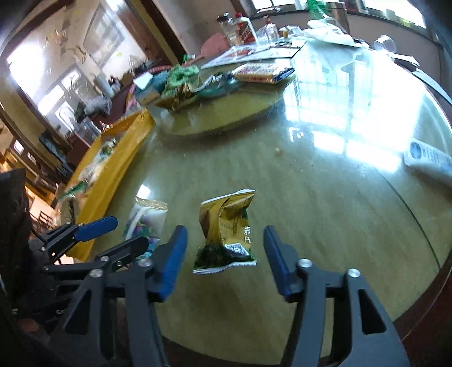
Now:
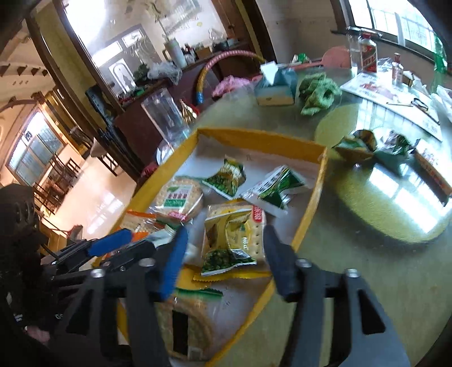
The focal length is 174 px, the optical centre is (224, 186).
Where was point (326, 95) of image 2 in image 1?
[180, 78]
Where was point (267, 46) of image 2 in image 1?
[181, 55]
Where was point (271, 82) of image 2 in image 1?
[143, 88]
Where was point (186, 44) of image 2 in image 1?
[111, 76]
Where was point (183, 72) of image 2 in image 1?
[112, 101]
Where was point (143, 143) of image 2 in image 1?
hidden
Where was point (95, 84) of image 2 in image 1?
[45, 130]
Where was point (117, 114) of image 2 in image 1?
[68, 151]
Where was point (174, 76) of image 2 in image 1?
[105, 107]
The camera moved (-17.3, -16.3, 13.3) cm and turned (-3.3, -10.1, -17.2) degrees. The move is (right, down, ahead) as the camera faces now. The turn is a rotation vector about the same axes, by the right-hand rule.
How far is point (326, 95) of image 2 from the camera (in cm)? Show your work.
Match in image 1: (180, 78)
Lens distortion: too large to triangulate
Depth ≈ 29.2 cm
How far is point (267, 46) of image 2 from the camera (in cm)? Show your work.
Match in image 1: (181, 55)
Lens distortion: too large to triangulate
Depth ≈ 126.8 cm
